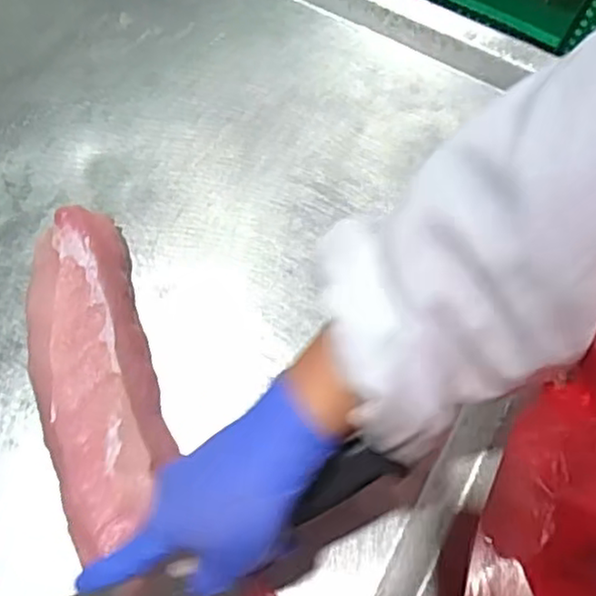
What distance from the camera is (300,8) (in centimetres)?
69.4

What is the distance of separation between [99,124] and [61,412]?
292 millimetres

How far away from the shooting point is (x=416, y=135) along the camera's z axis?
65.4 cm

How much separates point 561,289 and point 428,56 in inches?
16.92

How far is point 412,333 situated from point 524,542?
108 mm

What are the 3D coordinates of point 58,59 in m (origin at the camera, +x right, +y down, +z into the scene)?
(-0.244, -0.243, 0.662)

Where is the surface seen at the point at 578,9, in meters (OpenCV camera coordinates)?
(0.427, -0.441, 1.032)

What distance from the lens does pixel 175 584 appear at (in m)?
0.420

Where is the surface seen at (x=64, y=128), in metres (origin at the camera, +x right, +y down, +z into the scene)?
(-0.228, -0.165, 0.638)

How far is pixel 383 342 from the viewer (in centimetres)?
33.5

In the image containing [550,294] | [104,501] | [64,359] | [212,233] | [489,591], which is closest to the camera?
[550,294]

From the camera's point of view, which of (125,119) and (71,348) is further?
(125,119)

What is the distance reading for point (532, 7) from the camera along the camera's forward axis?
3.454 feet

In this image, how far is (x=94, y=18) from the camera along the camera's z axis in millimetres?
675

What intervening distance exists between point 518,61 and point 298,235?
282 mm

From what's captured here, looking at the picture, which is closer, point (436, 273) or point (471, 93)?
point (436, 273)

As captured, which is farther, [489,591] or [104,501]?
[104,501]

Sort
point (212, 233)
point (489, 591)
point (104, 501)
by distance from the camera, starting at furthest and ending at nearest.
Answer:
point (212, 233)
point (104, 501)
point (489, 591)

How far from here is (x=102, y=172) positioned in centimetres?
62.7

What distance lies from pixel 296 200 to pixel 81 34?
0.957ft

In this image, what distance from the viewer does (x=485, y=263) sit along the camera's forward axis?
0.328m

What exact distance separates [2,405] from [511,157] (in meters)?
0.433

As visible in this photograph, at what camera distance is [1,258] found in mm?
589
